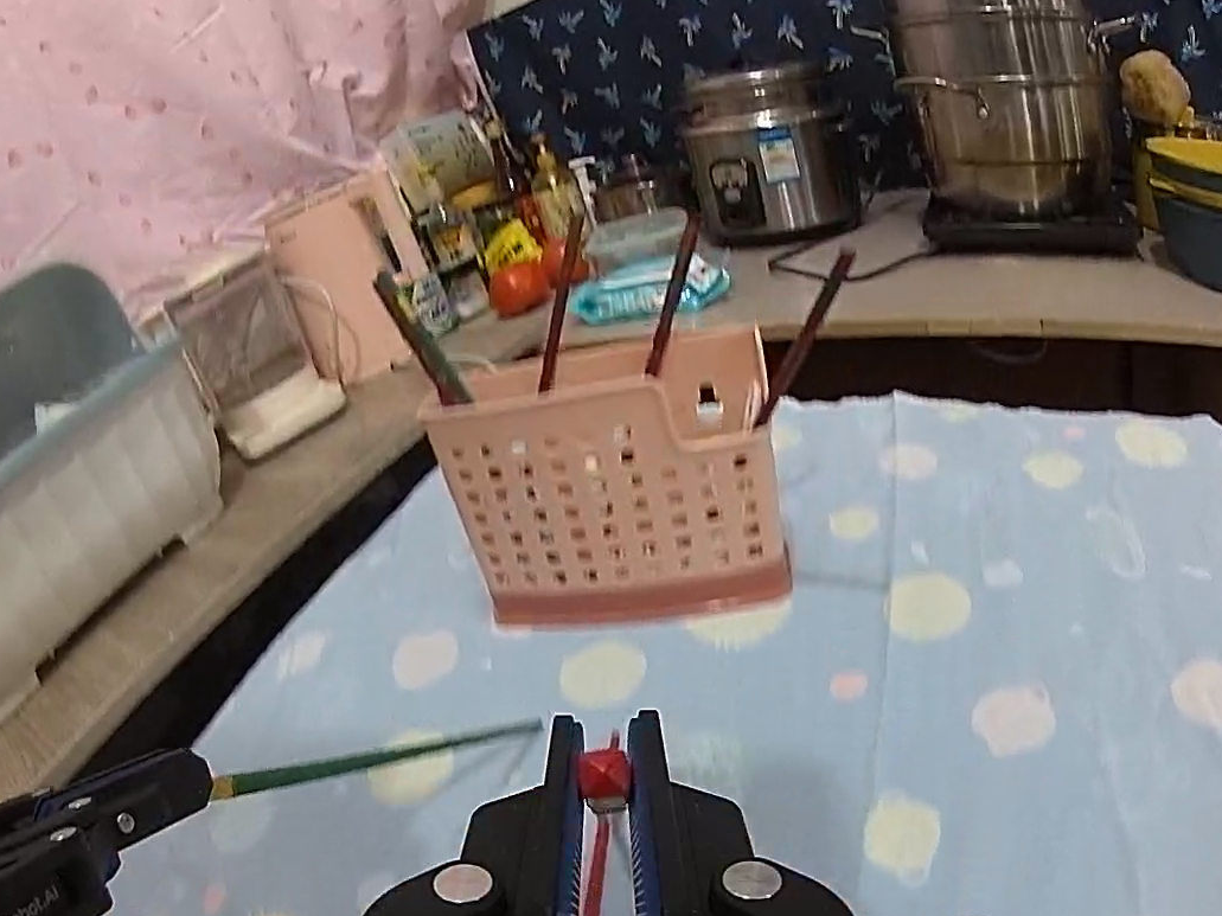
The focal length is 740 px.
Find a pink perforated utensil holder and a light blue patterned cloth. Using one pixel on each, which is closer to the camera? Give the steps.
Pink perforated utensil holder: at (613, 497), depth ≈ 39.3 cm
Light blue patterned cloth: at (1048, 690), depth ≈ 30.7 cm
Depths: 30.7 < 39.3
Answer: light blue patterned cloth
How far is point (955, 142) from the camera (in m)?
0.699
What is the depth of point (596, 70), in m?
1.156
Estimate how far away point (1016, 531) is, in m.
0.402
